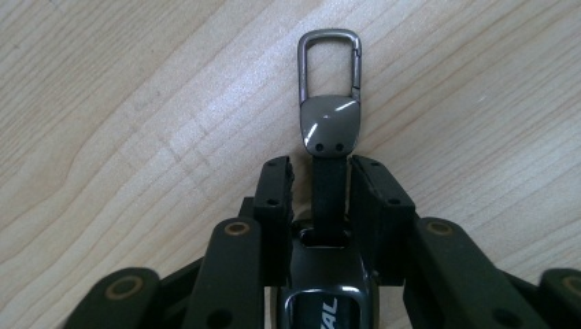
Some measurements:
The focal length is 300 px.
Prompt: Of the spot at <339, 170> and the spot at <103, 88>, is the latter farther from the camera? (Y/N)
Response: Y

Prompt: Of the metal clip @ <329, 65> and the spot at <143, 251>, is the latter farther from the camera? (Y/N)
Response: Y

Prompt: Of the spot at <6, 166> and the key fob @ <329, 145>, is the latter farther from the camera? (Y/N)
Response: N

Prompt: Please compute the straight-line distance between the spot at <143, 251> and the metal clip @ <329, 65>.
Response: They're about 0.110 metres apart.

